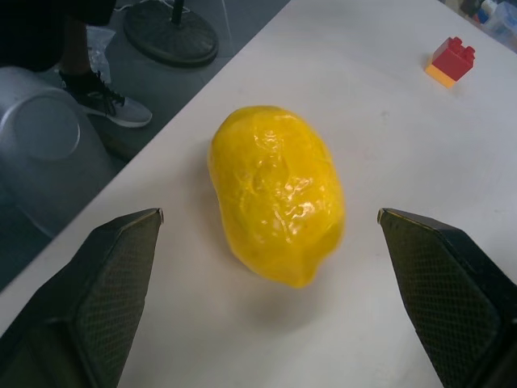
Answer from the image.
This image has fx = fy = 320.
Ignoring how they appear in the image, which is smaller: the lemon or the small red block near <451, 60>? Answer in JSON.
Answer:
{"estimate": "small red block"}
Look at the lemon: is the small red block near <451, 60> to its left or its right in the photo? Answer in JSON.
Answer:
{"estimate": "right"}
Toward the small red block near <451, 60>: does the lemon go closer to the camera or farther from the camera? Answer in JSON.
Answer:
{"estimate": "farther"}
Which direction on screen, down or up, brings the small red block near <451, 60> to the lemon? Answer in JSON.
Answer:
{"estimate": "down"}
